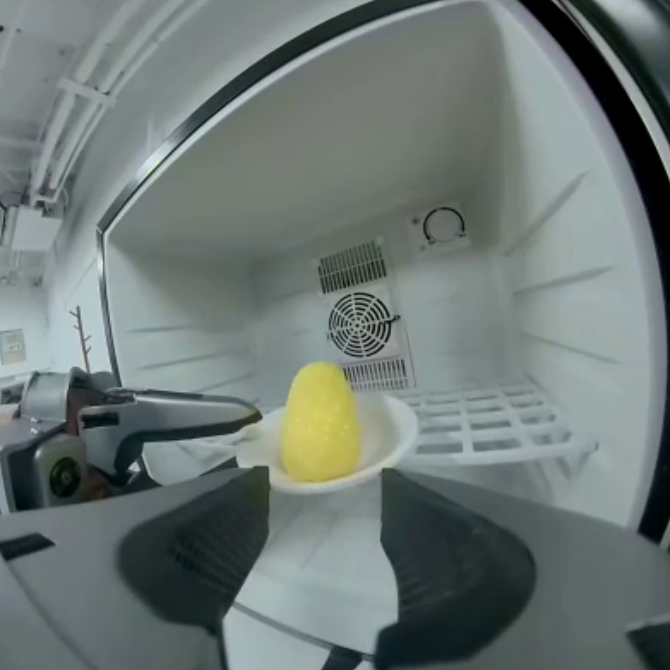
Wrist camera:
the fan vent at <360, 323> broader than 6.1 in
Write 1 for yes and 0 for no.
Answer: 0
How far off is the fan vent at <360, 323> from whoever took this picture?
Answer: about 322 mm
